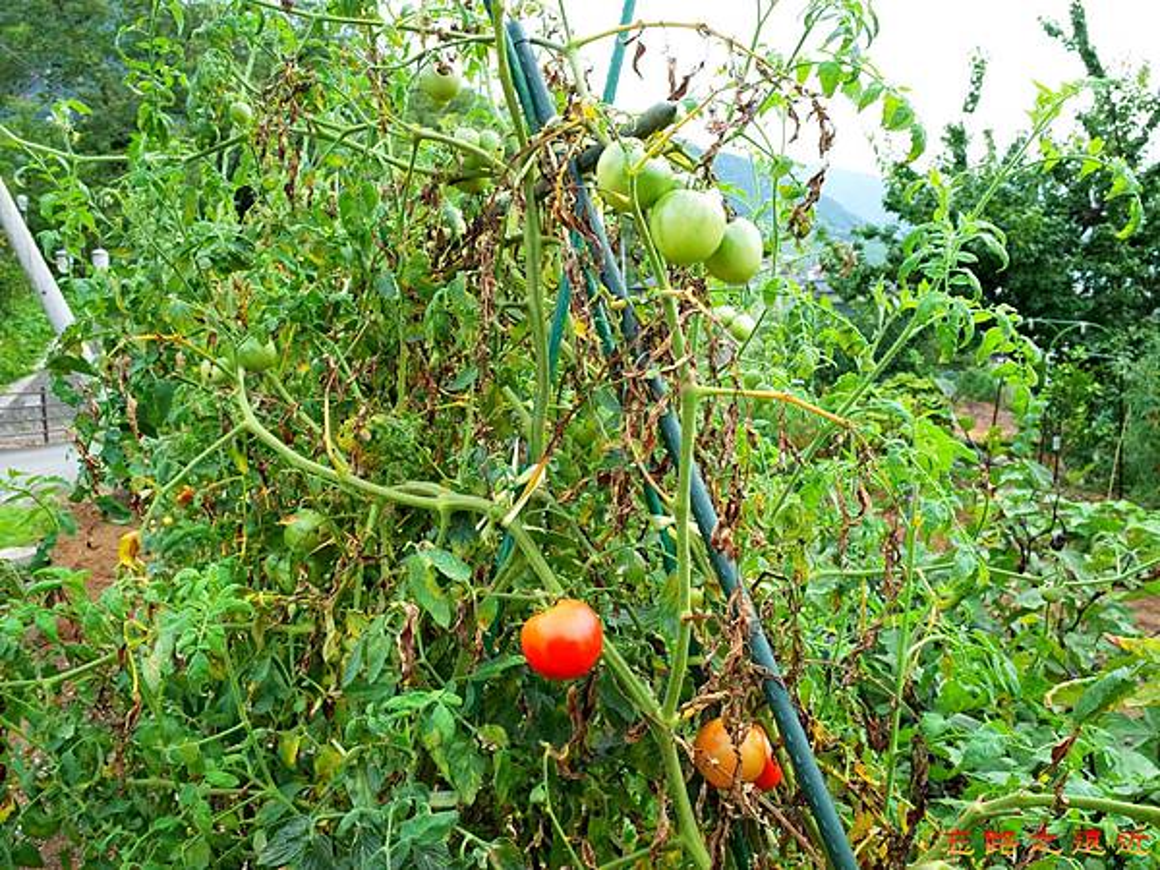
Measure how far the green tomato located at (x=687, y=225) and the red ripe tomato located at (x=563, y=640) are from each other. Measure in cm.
~35.2 centimeters
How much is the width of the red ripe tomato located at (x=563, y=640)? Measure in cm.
~6.1 centimeters
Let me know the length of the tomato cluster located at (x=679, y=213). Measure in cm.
~14.9 centimeters
